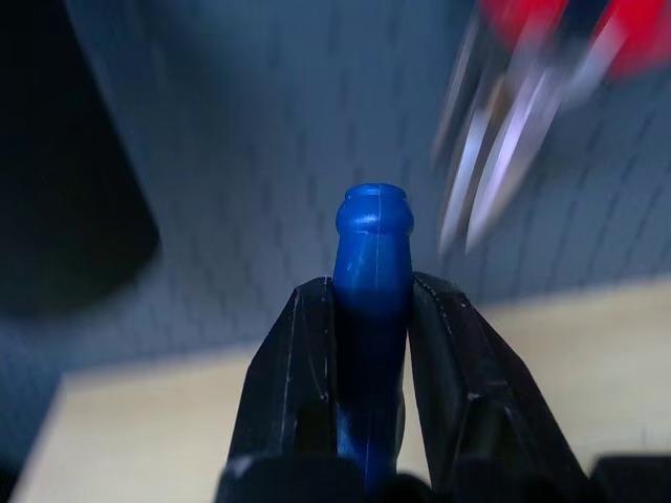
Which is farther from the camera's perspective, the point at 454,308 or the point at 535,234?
the point at 535,234

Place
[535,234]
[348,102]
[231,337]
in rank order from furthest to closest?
[231,337]
[535,234]
[348,102]

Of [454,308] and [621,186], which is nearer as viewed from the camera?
[454,308]

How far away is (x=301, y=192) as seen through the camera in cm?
24.5

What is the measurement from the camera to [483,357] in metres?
0.07

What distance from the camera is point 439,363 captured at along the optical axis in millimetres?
73

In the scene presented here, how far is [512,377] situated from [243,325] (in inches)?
10.56

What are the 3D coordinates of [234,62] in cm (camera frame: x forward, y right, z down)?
(19.6, -4.8, -9.1)

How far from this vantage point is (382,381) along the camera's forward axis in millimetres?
95

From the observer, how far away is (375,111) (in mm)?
216

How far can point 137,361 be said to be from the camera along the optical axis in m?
0.34

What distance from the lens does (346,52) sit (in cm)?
19.7

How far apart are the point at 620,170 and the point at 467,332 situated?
22.6 cm

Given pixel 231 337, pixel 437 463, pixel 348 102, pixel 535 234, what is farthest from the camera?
pixel 231 337

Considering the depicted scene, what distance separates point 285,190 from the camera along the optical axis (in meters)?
0.24

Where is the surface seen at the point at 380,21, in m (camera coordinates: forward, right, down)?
(0.188, 0.021, -0.106)

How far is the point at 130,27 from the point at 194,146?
6.0 centimetres

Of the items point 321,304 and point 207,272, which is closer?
point 321,304

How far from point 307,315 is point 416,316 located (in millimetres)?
25

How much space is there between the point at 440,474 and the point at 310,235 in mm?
201

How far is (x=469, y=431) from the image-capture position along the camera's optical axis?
0.212ft

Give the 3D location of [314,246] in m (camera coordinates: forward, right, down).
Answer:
(0.269, -0.013, -0.004)

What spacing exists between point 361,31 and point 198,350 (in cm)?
26.0
